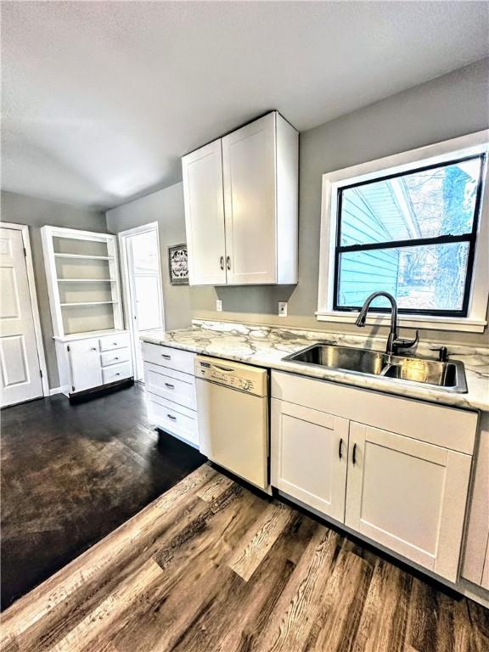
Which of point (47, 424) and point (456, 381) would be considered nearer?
point (456, 381)

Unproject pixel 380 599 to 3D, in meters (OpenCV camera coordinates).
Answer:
(0.59, 1.18, 1.12)

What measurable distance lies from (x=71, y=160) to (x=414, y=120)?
8.39ft

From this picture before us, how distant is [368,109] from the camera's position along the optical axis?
1.63 meters

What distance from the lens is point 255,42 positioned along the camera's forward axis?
47.7 inches

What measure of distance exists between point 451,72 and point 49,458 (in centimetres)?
368

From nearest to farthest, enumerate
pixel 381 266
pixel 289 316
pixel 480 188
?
pixel 480 188 → pixel 381 266 → pixel 289 316

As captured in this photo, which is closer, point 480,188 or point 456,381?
point 456,381

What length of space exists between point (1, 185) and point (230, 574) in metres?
3.91

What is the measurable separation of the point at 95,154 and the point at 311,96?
1.72m

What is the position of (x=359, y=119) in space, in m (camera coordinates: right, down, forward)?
(0.74, -1.33, 1.67)

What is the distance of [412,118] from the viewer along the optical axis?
59.3 inches

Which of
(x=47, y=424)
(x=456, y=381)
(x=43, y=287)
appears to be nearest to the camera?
(x=456, y=381)

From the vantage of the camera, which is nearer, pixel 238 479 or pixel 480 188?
pixel 480 188

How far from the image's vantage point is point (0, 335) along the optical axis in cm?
296

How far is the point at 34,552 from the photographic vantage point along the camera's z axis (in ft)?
4.45

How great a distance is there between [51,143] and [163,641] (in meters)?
2.98

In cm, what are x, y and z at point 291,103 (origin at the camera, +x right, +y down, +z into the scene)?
(29, -137, 160)

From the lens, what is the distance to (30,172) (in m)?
2.44

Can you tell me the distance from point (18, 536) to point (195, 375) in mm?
1286

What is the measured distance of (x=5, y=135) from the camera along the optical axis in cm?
184

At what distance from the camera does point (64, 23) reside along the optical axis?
3.59 feet

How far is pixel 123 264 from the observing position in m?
3.62
